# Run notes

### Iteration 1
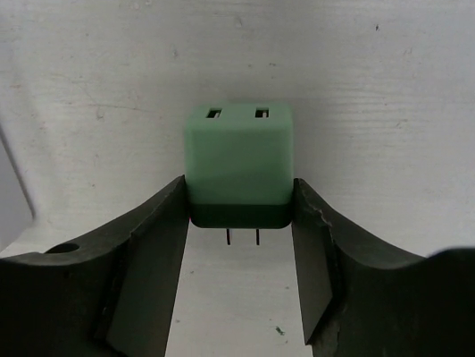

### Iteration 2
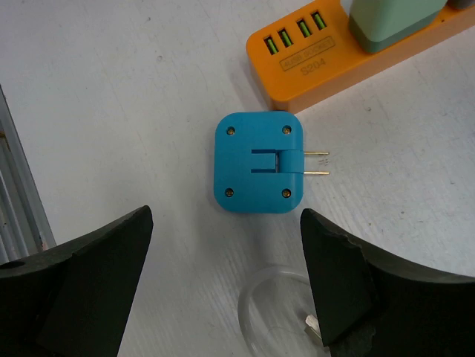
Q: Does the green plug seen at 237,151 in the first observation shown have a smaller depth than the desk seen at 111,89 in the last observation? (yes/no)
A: Yes.
